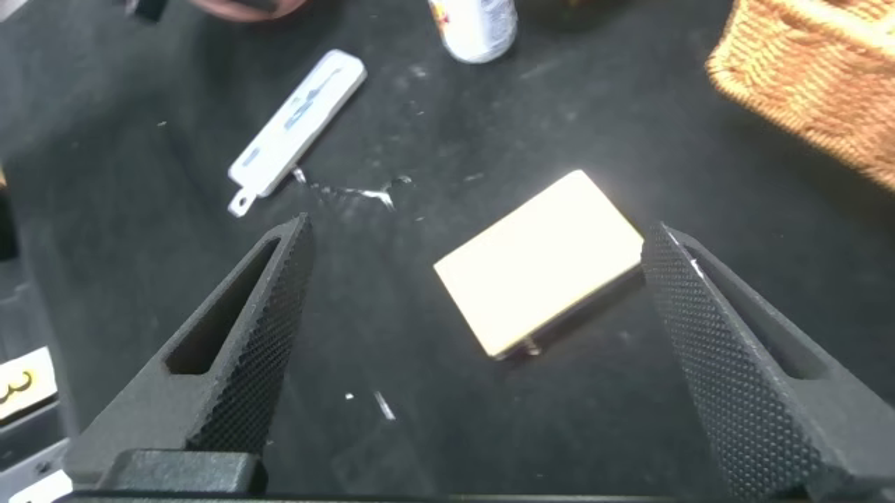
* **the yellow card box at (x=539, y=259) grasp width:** 6 cm
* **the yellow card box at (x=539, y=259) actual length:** 10 cm
